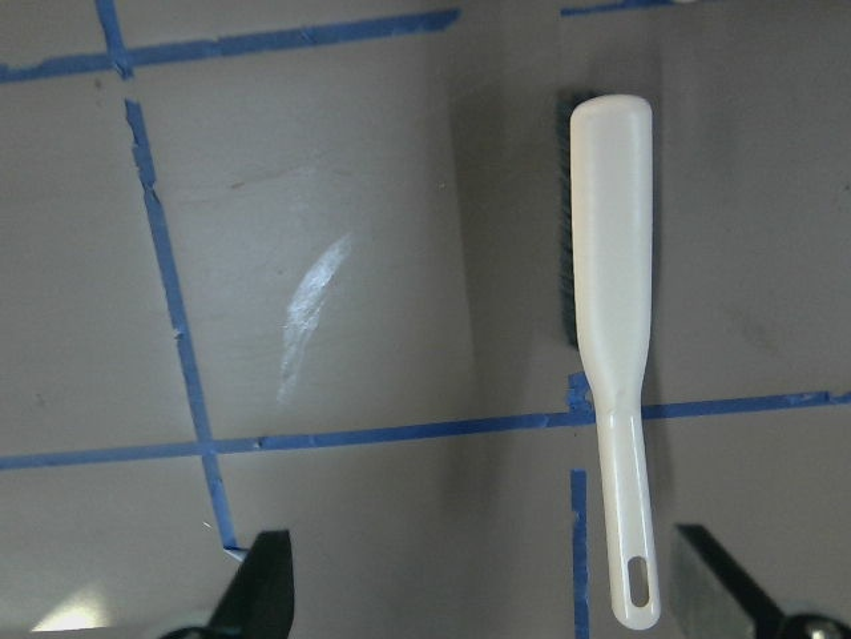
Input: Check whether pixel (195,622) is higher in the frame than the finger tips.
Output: no
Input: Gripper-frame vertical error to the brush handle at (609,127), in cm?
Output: up: 13.3
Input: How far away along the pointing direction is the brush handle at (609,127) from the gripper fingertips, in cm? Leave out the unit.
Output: 14.3
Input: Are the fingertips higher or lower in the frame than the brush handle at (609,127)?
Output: lower
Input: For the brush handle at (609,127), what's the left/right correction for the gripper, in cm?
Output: right: 7.0
